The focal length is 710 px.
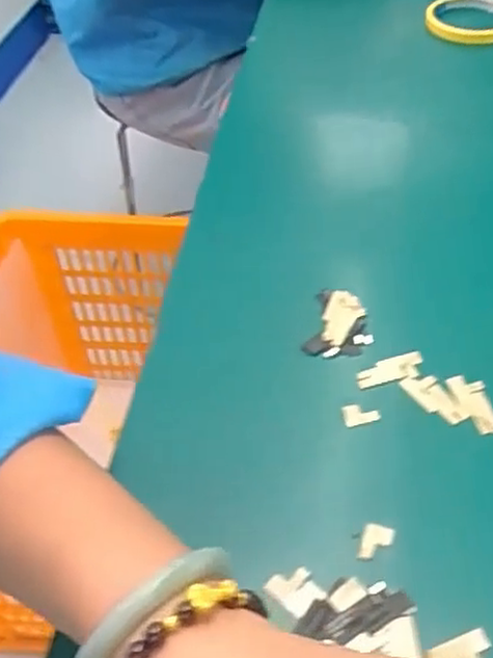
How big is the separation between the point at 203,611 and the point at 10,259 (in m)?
0.944

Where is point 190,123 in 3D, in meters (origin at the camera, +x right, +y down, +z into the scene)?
(-0.079, -0.299, 1.031)

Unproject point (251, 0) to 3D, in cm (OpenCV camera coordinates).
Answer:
(0.8, -46.0, 97.6)

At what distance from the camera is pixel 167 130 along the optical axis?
1068 millimetres

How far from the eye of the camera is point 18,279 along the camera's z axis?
1.119 m

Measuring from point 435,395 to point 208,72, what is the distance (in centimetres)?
73.0

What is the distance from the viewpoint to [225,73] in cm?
98.4

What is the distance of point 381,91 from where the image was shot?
89.3 centimetres

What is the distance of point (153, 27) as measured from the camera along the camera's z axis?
0.993 meters

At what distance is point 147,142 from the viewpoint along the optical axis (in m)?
1.935

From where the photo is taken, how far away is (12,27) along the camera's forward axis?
80.09 inches

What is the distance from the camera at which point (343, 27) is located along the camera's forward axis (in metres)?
0.795

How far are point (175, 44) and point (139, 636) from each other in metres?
0.940

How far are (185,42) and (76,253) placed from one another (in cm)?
34.4

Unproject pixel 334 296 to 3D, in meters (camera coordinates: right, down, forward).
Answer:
(0.056, -0.021, 0.444)

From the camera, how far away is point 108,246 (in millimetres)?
1063

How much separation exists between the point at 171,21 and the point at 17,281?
1.473 feet
